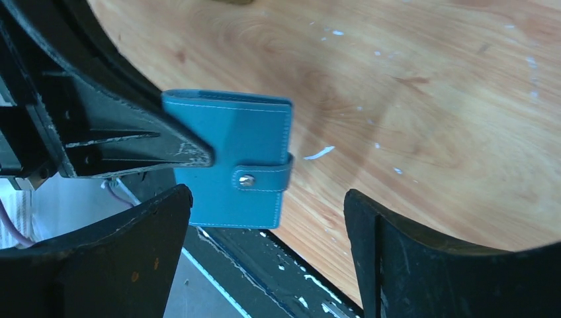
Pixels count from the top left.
How far into the scene is point (x=556, y=168), counting from the camera, in meters? Format: JSON

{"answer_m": 0.181}

Which is at less depth: point (x=387, y=223) or point (x=143, y=24)? Format: JSON

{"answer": "point (x=387, y=223)"}

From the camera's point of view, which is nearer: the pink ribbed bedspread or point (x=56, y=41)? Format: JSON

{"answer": null}

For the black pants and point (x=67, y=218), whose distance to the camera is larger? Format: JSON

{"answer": null}

Tell me how far into the scene the blue card holder sits, measured from the camera. (Unit: meters) Format: JSON

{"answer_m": 0.178}

